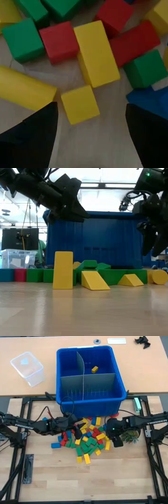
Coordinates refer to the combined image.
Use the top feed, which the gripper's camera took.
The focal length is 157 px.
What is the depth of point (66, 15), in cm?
15.0
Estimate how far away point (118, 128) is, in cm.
18.0
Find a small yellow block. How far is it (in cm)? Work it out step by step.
Pixel: (79, 104)
Edge pixels: (64, 109), (95, 99)
Size in the image = √((95 − 64)² + (109 − 99)²) = 33 px
Actual size ≈ 3.0 cm
Depth = focal length × actual size ÷ size in the image = 157 × 3.0 ÷ 33 = 14.3 cm
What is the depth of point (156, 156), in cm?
7.0
